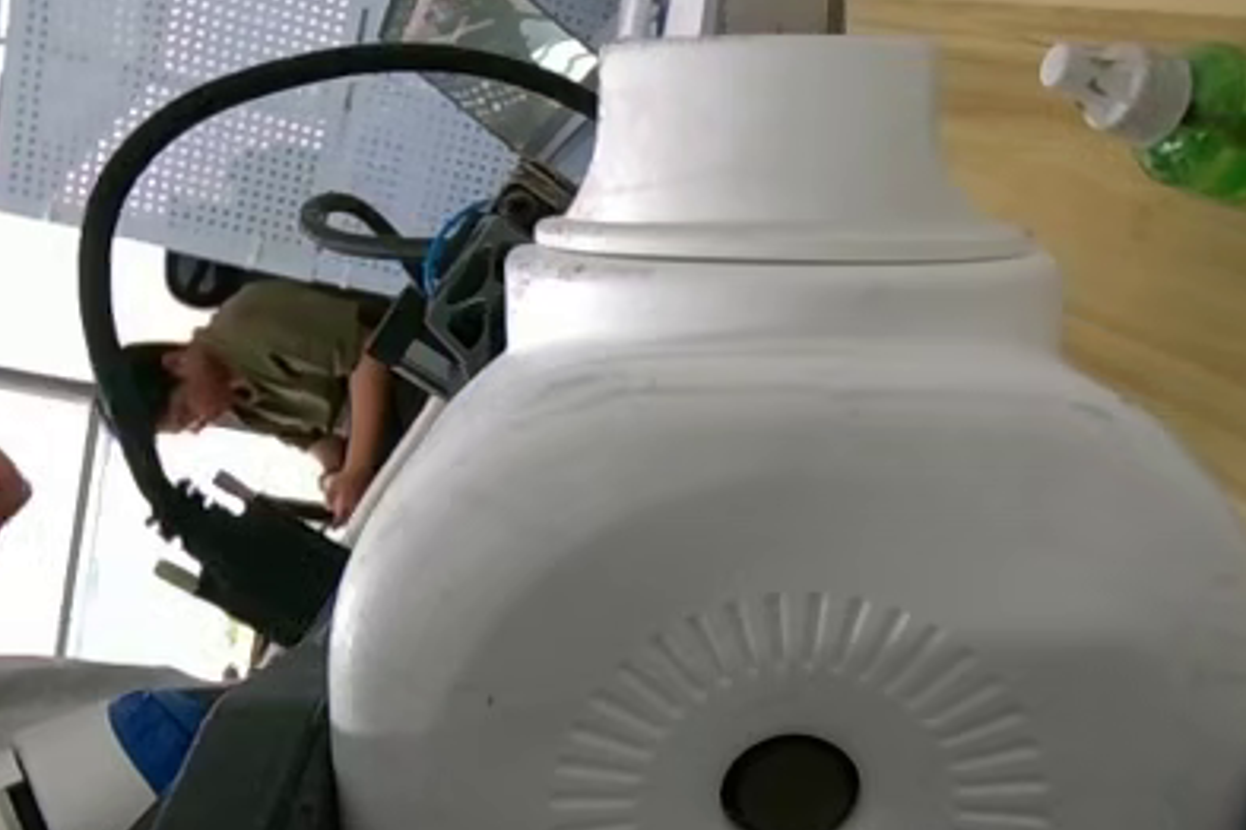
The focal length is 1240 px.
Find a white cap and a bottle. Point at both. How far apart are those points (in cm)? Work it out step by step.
White cap: pixel (1133, 90), depth ≈ 35.1 cm
Bottle: pixel (1209, 118), depth ≈ 35.9 cm
Gap across the image ≈ 2.6 cm
Depth gap = 35.9 - 35.1 = 0.8 cm
Total distance = sqrt(gap across the image^2 + depth gap^2) = sqrt(2.6^2 + 0.8^2) = 2.7 cm
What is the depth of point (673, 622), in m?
0.069
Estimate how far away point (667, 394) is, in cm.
6.7
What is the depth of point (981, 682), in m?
0.070
